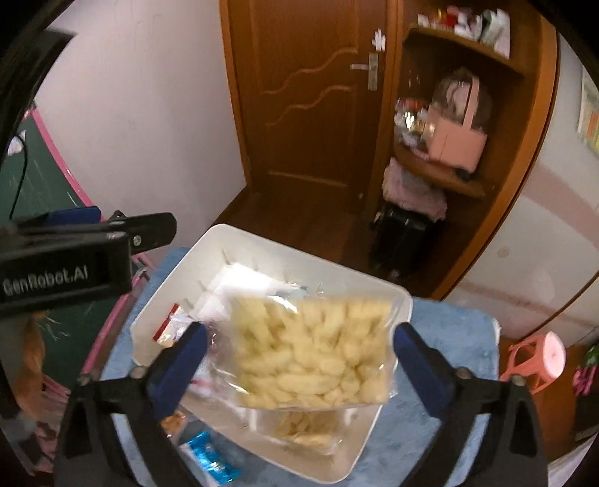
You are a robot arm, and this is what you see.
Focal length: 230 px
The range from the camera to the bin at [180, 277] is 31cm.
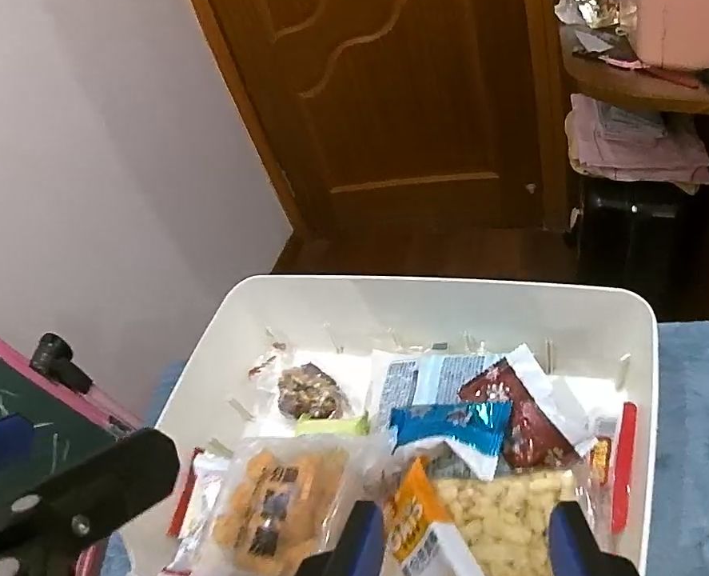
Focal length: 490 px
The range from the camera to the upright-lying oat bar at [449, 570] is 21cm.
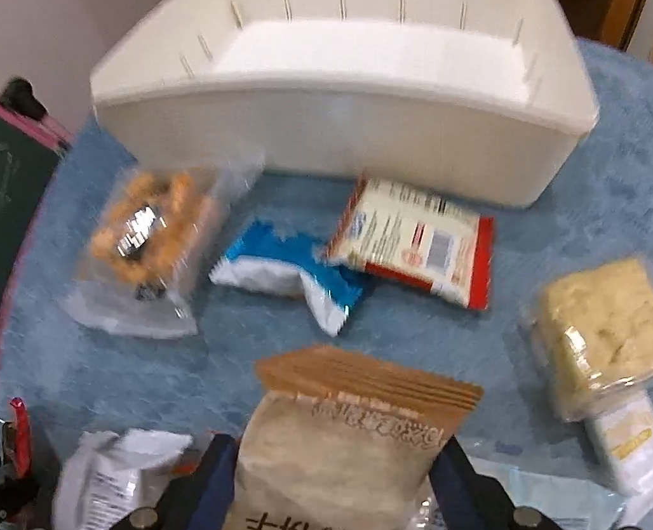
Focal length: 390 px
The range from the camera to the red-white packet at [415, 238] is 20cm.
